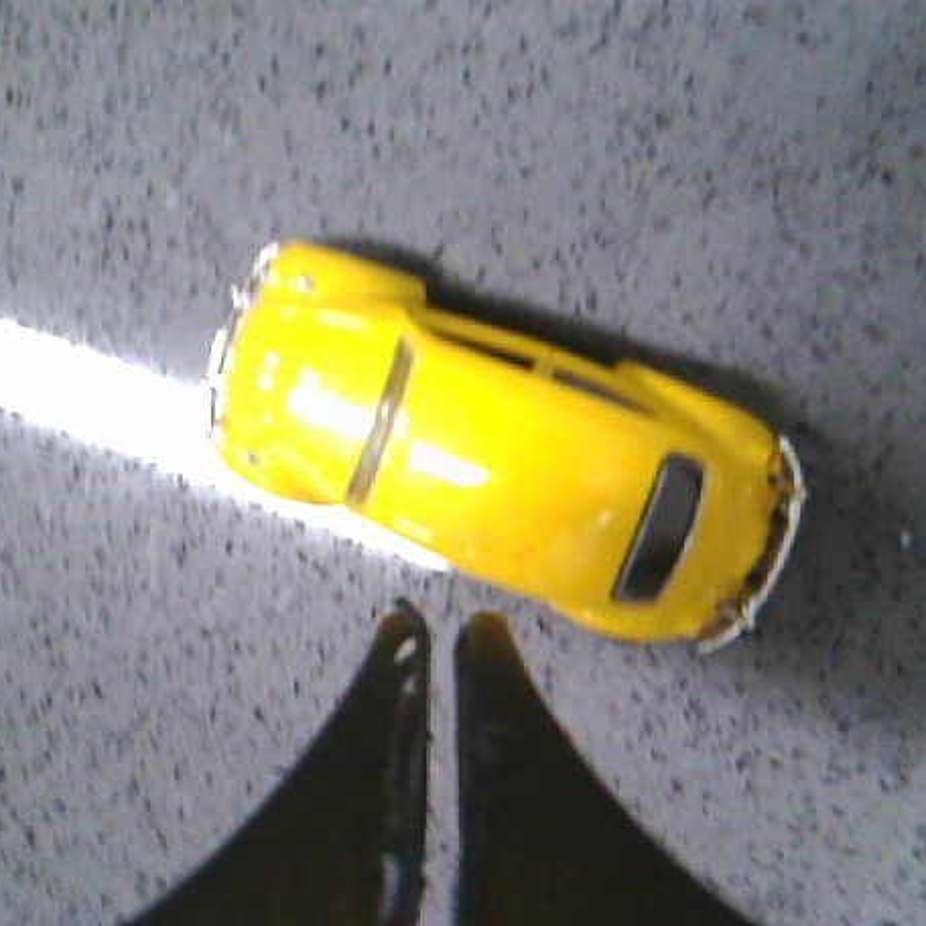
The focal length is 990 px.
Compute the real length of the yellow beetle at x=618, y=494. Report lengths in inches. A rough figure will do. Answer: 4
Is the yellow beetle at x=618, y=494 small enough across to fit a 0.9 inches opening? (yes/no) Answer: No.
